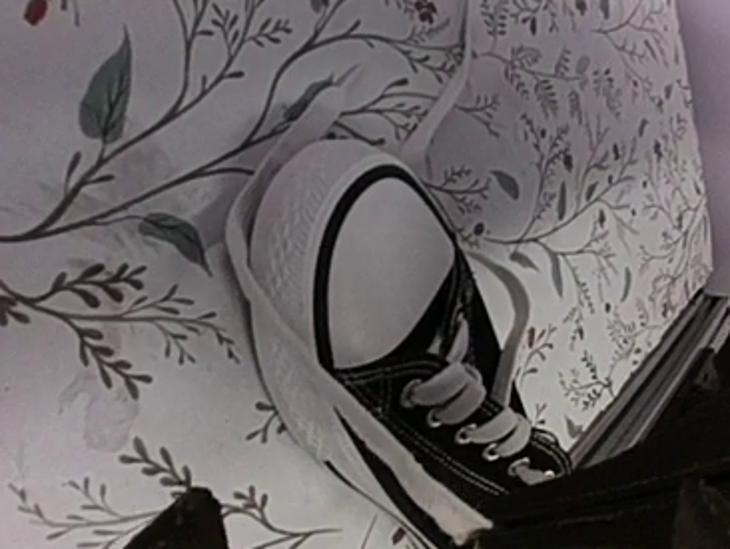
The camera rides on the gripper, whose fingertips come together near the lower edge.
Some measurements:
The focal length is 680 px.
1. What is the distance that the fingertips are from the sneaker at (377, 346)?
About 9.4 centimeters
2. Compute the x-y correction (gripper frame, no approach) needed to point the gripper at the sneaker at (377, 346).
2.0 centimeters to the left, 3.4 centimeters down
